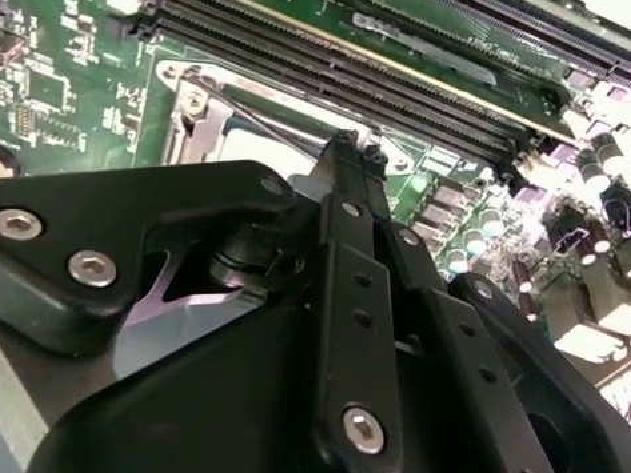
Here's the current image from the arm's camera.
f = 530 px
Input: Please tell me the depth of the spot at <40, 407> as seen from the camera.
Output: roughly 6.5 cm
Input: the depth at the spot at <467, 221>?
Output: roughly 22.2 cm
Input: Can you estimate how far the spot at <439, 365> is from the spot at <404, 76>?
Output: roughly 12.2 cm
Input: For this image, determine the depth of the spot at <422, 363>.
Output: roughly 9.1 cm
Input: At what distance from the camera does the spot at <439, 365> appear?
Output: roughly 8.7 cm
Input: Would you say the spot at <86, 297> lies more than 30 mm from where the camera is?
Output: yes
